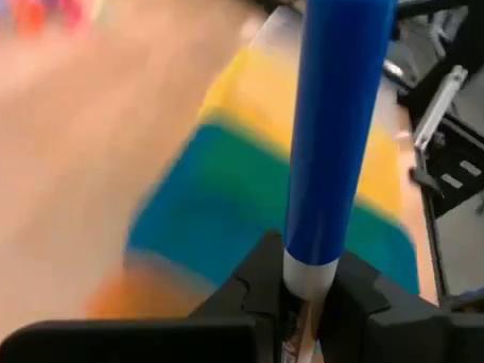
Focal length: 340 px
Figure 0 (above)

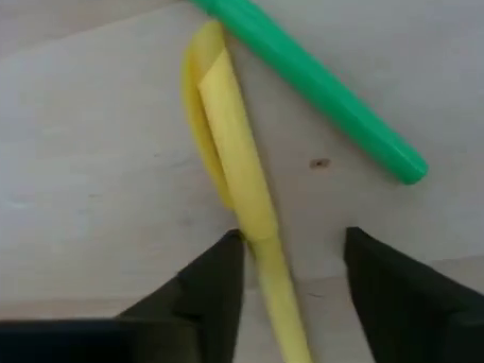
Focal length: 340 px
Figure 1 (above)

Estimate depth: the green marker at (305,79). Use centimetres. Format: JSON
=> {"estimate_cm": 9.1}
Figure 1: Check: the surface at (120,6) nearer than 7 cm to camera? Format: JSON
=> {"estimate": false}
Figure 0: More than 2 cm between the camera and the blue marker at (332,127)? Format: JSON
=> {"estimate": true}
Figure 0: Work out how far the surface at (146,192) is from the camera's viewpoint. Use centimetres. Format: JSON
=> {"estimate_cm": 27.4}
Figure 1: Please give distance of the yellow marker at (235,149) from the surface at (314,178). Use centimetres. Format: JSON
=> {"estimate_cm": 2.6}
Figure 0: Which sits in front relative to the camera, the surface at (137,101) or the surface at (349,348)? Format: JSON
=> {"estimate": "surface at (349,348)"}
